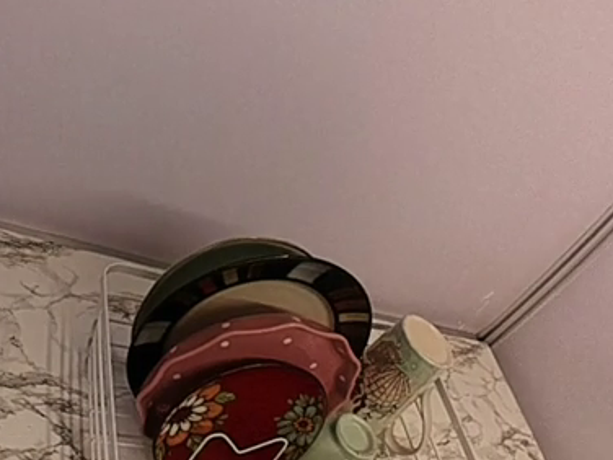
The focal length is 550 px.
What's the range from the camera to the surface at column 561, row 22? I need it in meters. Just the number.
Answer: 0.606
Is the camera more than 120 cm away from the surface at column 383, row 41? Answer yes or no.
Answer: No.
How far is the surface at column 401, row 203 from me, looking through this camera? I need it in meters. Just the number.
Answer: 0.742
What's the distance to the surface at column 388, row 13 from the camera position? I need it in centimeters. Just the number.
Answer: 54.5
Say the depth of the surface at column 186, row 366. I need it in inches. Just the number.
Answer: 15.9
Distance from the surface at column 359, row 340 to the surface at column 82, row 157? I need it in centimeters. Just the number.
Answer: 34.5
